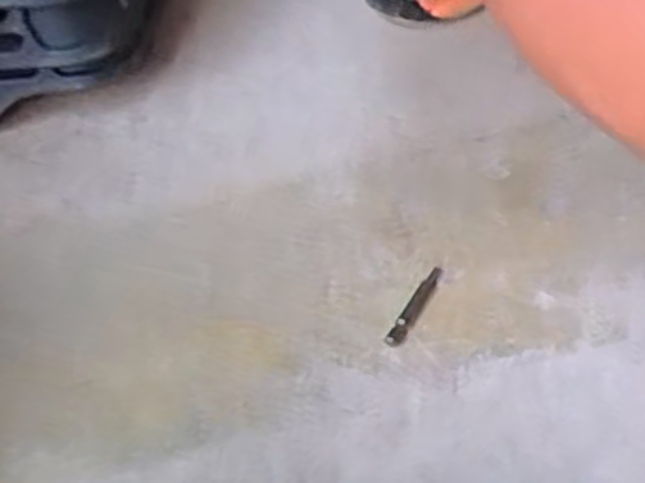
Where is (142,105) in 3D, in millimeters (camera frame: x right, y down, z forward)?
(-104, -81, 530)

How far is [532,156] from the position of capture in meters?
0.457

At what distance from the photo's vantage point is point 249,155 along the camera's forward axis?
19.39 inches

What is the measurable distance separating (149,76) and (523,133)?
0.233 meters

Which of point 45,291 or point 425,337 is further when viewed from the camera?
point 45,291

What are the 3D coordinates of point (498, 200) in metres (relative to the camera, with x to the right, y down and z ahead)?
(0.095, -0.023, 0.438)

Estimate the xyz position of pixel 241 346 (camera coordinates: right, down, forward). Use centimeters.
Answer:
(-3.6, 5.0, 39.7)

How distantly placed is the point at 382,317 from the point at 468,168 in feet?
0.367

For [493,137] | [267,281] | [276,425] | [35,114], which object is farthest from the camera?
[35,114]

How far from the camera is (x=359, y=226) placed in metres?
0.433

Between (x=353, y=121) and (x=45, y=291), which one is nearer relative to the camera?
(x=45, y=291)

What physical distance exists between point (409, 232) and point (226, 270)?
95 mm

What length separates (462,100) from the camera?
49.0 cm

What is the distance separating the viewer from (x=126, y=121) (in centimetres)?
52.5

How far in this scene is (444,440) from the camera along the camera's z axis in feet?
1.142

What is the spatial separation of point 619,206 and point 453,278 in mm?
100

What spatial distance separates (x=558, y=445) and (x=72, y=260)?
0.877 feet

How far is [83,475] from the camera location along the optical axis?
0.367 m

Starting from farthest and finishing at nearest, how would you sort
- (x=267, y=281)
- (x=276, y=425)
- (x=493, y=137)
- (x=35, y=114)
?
(x=35, y=114) → (x=493, y=137) → (x=267, y=281) → (x=276, y=425)

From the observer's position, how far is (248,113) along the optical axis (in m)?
0.519

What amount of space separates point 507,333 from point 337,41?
0.872 feet

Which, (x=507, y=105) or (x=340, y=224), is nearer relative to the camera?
(x=340, y=224)

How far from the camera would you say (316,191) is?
45.9cm
